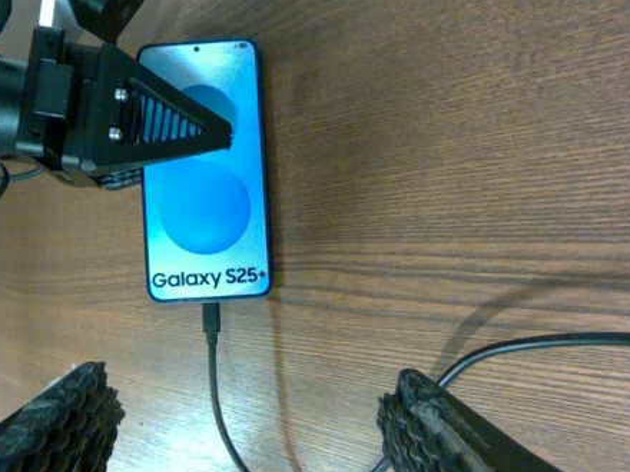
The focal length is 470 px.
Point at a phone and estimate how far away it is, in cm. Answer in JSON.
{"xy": [205, 190], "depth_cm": 28.4}
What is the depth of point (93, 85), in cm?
23.0
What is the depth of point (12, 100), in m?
0.231
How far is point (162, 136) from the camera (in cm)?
25.5
